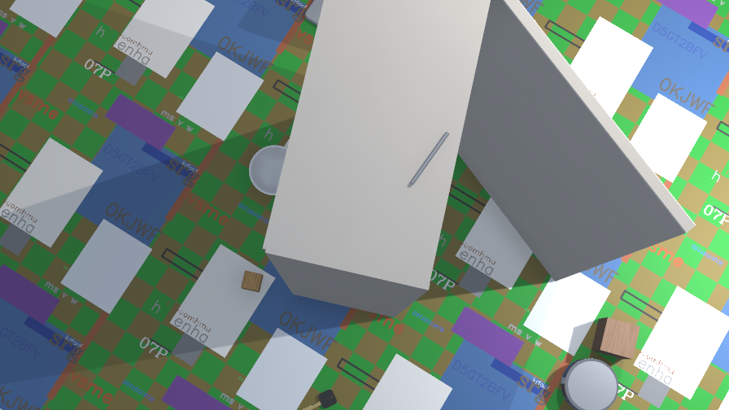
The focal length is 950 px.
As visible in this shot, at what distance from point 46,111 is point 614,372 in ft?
3.33

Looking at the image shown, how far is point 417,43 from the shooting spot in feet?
3.25

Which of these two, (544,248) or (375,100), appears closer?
(375,100)

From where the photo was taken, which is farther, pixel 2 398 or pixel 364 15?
pixel 2 398

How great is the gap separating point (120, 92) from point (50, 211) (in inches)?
8.92

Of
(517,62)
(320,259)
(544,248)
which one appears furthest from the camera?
(544,248)

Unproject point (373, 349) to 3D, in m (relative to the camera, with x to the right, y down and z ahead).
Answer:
(0.014, 0.231, 1.524)

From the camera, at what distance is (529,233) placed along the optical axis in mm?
1501

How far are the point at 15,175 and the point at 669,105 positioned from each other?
1.09 meters

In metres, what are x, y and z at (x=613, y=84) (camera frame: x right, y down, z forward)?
(0.421, -0.204, 1.607)

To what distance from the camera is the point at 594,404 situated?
1485 millimetres

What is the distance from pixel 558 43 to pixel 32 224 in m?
0.92

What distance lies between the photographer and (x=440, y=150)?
0.97 meters

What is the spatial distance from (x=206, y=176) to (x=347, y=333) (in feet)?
1.13

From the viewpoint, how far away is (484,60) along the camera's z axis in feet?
3.84

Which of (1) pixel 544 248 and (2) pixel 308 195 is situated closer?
(2) pixel 308 195

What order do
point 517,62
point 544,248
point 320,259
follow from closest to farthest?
point 320,259 < point 517,62 < point 544,248

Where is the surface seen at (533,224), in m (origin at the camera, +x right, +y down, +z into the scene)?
(0.257, 0.030, 1.447)

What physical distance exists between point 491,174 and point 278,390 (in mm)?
479

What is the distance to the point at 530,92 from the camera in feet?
3.61

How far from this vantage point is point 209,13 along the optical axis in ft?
5.28

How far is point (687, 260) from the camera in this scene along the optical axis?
61.48 inches

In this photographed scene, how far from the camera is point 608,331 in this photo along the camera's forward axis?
1.49 metres
